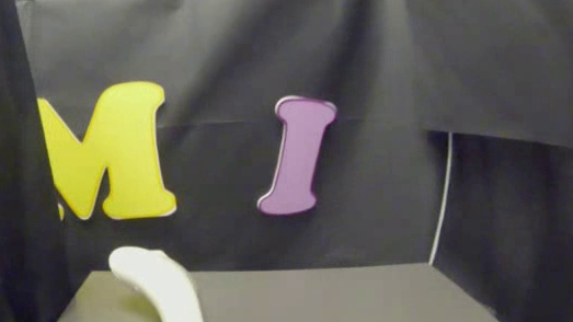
The distance between the lens and point column 196, row 202 is 75.4 cm.
Seen from the camera, of point column 169, row 289 and point column 213, row 193 the further one is point column 213, row 193.
Point column 155, row 213 has a depth from the camera of 71.4 cm.
The distance between the lens and point column 139, row 211 is 70.2 cm.
Judging by eye, point column 216, row 229 is 77.7 cm from the camera.
In this image, the depth of point column 438, row 65 is roughly 72.8 cm.
